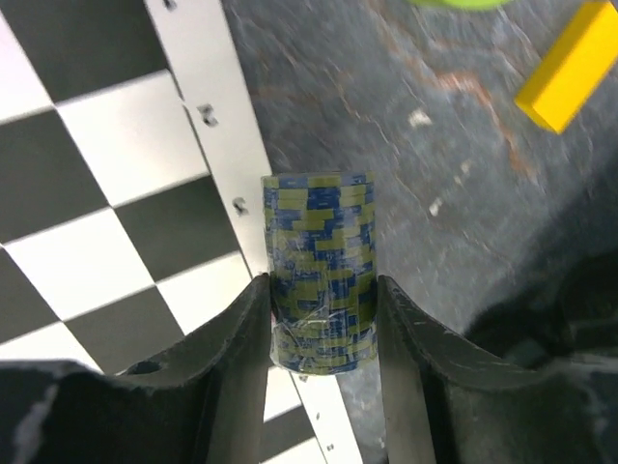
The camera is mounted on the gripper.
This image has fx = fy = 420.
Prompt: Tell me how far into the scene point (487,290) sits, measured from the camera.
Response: Approx. 9.8 inches

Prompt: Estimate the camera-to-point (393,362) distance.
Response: Approx. 3.9 inches

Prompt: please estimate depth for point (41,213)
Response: Approx. 5.7 inches

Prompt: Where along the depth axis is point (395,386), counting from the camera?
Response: Approx. 3.8 inches

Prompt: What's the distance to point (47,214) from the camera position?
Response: Approx. 5.7 inches

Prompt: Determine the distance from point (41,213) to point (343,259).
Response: Approx. 4.1 inches

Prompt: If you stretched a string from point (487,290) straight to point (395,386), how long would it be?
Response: Approx. 7.0 inches

